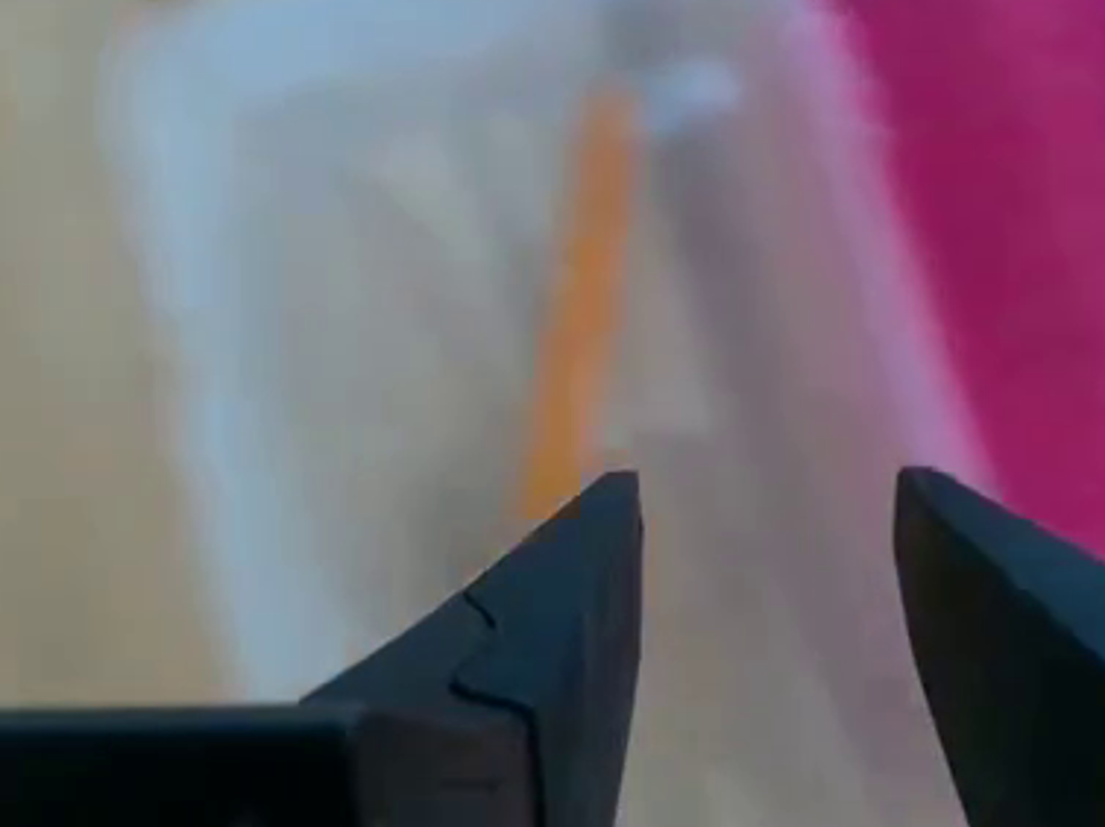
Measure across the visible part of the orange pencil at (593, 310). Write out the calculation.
Real size ≈ 1.7 cm
Edge pixels: (548, 302), (620, 316)
Size in the image = √((620 − 548)² + (316 − 302)²) = 73 px
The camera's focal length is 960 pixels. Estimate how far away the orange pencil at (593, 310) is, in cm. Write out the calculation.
Depth = focal length × real size ÷ size in the image = 960 × 1.7 ÷ 73 = 22.4 cm
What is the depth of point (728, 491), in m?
0.213
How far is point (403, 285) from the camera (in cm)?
21.4
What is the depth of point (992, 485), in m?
0.214
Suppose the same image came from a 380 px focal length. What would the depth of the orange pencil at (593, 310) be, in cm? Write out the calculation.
Depth = focal length × real size ÷ size in the image = 380 × 1.7 ÷ 73 = 8.8 cm
